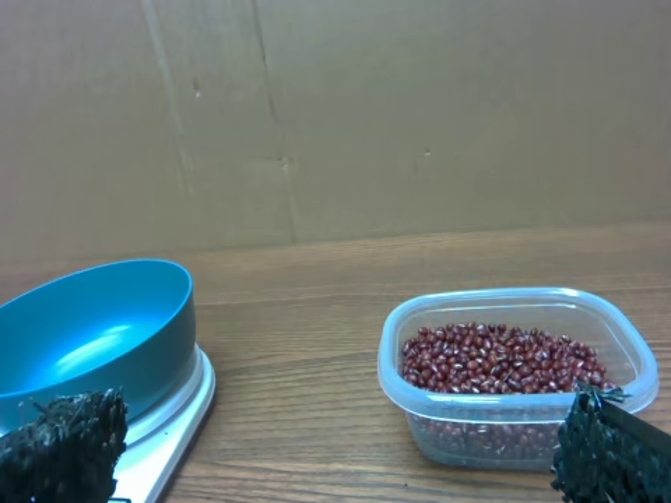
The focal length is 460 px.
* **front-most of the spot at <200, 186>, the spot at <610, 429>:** the spot at <610, 429>
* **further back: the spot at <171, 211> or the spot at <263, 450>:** the spot at <171, 211>
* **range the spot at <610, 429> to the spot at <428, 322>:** 10.4 inches
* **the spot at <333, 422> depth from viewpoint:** 13.4 inches
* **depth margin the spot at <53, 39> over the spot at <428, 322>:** 9.7 inches
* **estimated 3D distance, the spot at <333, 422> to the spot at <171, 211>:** 17.6 inches
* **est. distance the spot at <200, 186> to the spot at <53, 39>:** 10.1 inches
